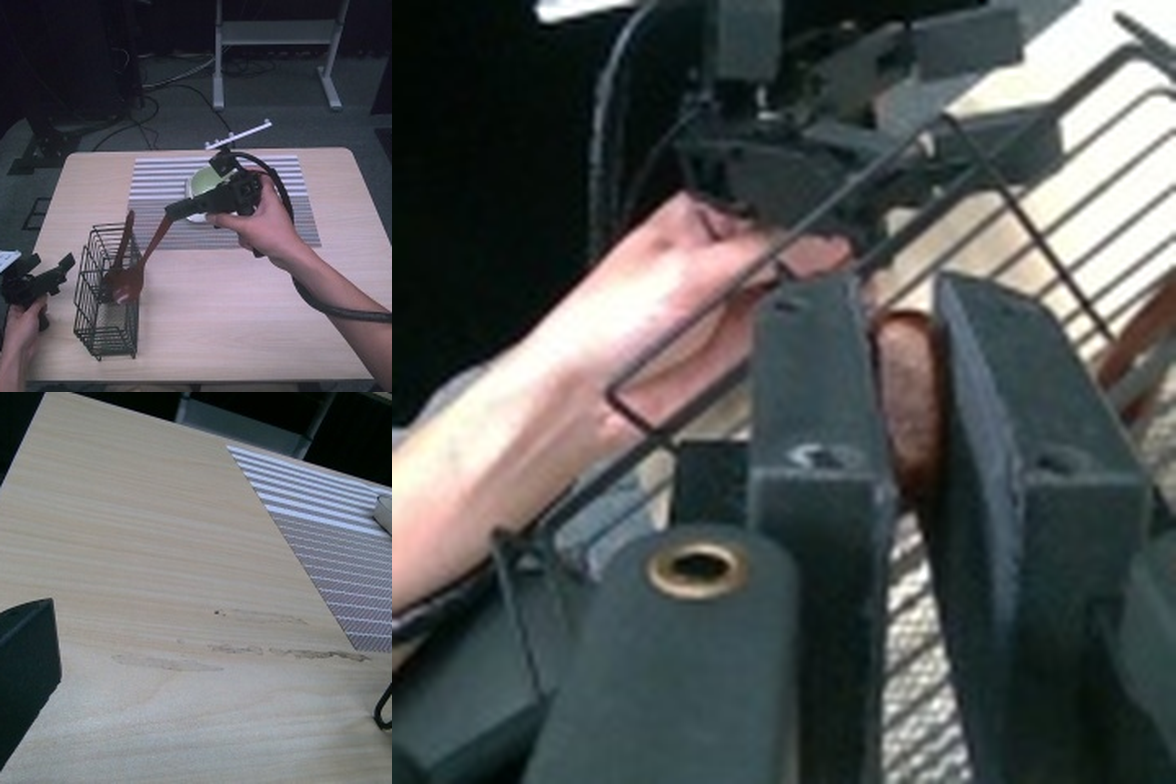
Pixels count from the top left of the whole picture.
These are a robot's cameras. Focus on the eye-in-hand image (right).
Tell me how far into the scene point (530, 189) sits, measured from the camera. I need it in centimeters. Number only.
126.6
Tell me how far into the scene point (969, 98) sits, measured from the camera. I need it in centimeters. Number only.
50.9
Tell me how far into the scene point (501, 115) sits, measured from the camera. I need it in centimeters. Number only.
119.1
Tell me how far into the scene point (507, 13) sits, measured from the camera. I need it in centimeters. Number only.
110.7
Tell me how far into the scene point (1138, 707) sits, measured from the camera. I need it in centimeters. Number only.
7.2
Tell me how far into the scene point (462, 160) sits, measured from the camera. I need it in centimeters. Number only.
121.7
